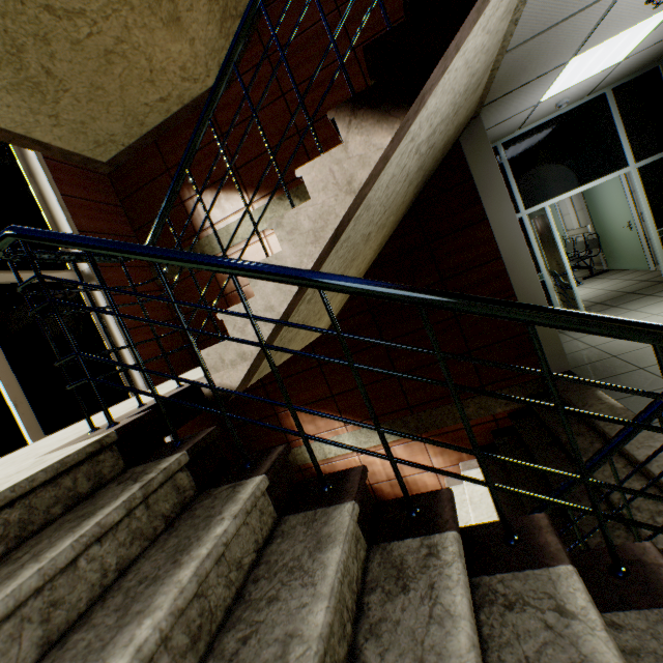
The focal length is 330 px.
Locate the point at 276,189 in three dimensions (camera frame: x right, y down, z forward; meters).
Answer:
(-0.32, -0.83, 1.94)

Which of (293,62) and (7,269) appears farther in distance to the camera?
(293,62)

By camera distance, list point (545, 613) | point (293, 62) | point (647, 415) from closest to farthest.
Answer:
point (545, 613), point (647, 415), point (293, 62)

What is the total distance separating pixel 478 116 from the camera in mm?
3799

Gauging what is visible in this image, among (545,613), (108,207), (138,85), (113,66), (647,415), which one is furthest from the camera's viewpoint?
(108,207)

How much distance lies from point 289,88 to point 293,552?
199 inches

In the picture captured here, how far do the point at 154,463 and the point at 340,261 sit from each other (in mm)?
1743

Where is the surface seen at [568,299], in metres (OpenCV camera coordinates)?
(3.77, -0.50, 5.29)

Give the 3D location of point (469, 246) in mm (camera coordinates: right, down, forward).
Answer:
(1719, -1062, 4121)

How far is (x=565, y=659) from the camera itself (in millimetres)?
806

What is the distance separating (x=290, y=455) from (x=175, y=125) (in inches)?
204

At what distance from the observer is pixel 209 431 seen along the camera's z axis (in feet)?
4.77

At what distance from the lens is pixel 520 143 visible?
546cm

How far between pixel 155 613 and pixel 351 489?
675mm

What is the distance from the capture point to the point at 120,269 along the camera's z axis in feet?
15.5

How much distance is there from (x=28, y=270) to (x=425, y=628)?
16.1ft

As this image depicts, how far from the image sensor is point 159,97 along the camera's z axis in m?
4.13

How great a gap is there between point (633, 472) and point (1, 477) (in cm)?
300

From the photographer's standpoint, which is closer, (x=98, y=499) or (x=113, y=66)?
(x=98, y=499)

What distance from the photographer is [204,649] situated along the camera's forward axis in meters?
0.81

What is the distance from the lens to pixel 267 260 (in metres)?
1.94

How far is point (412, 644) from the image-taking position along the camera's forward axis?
806 mm

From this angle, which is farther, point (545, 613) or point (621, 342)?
point (621, 342)
